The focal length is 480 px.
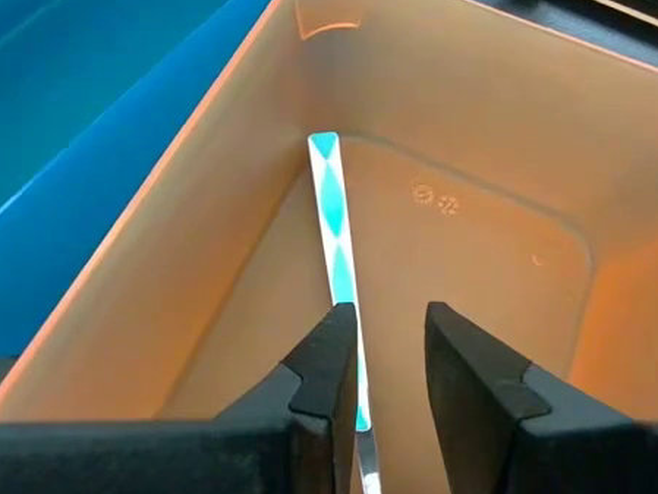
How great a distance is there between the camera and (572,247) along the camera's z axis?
6.55 inches

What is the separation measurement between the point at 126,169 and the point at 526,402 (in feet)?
0.321

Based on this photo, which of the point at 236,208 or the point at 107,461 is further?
the point at 236,208

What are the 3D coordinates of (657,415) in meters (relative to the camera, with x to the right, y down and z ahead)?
(0.079, 0.041, 0.110)

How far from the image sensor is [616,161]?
138 mm

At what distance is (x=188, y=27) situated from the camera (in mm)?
199

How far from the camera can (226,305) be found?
6.23 inches

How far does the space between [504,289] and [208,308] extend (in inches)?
3.89

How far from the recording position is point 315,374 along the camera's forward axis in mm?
70

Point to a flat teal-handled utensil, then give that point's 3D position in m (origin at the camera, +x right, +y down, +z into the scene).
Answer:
[339, 263], at (0.004, 0.005, 0.154)

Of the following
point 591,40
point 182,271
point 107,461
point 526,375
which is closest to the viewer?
point 107,461

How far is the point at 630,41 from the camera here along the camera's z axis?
198mm

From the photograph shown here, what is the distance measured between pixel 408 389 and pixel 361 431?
2.0cm

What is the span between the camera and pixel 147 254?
10.5 centimetres

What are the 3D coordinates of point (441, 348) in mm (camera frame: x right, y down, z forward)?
(22, 19, 90)

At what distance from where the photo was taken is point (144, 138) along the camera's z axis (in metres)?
0.113

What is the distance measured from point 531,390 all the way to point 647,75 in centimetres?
10.1

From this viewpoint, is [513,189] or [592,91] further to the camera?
[513,189]

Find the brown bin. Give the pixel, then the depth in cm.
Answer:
[644, 235], 13.9 cm
